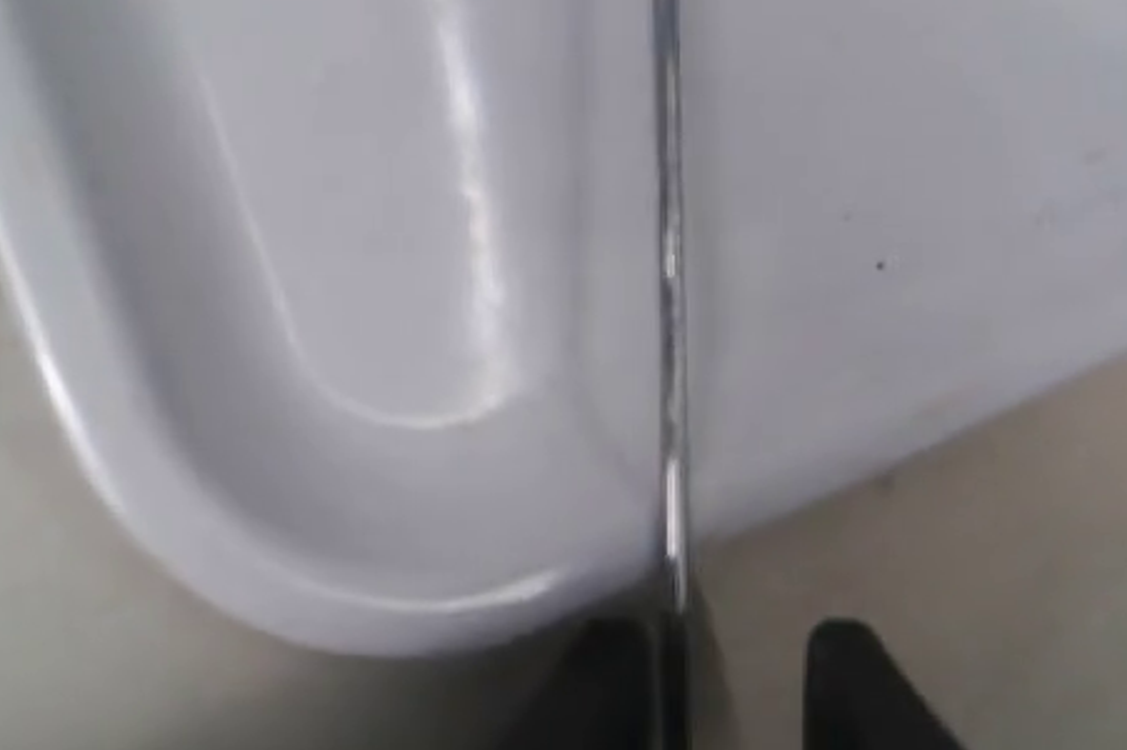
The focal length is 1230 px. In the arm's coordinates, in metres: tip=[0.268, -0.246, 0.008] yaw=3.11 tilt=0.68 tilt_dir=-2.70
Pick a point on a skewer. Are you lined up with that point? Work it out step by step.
Skewer: pixel (665, 208)
Going straight down, the gripper lands at: (672, 677)
Offset right in the picture ≈ 0.000 m
Offset up in the picture ≈ 0.049 m
Picture right, in the arm's axes = (cos(yaw), sin(yaw)) = (cos(3.11), sin(3.11)) = (-1.000, 0.032)
Picture up, in the arm's axes = (-sin(yaw), cos(yaw)) = (-0.032, -1.000)
Move = offset right * picture right + offset up * picture up = 0.000 * (-1.000, 0.032) + 0.049 * (-0.032, -1.000) = (-0.002, -0.049) m
Goal = tip + move = (0.268, -0.246) + (-0.002, -0.049) = (0.266, -0.295) m
Length of the move = sqrt((-0.002)^2 + (-0.049)^2) = 0.049 m
Lined up (within 0.02 m)? 0.049 >= 0.02, so no
